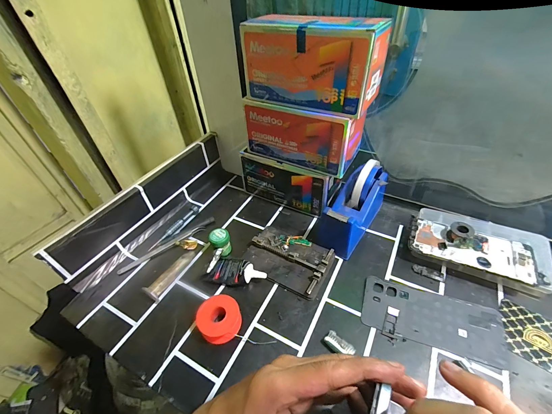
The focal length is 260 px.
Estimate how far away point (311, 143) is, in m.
0.389
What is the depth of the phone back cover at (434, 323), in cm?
34.0
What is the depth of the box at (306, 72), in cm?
35.6
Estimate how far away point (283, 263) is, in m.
0.401
